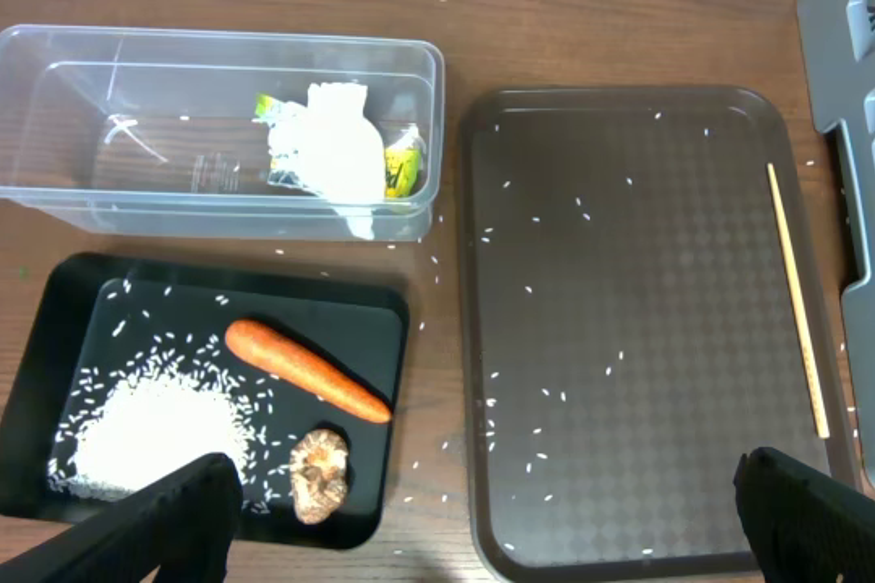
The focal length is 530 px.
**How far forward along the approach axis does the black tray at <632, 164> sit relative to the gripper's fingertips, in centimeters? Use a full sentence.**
The axial distance from the jaws to the black tray at <632, 164> is 40.4 centimeters.

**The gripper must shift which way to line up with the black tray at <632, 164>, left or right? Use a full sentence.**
Compared with the jaws, the black tray at <632, 164> is off to the right.

